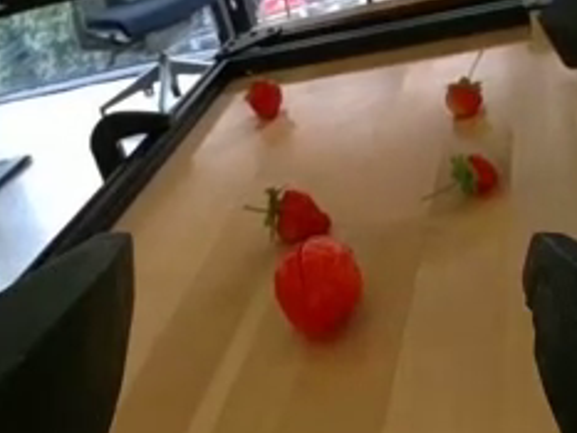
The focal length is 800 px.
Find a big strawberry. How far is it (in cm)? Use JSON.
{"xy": [295, 218], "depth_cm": 49.5}
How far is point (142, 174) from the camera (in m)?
0.661
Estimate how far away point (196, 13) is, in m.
2.947
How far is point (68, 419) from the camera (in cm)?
8.2
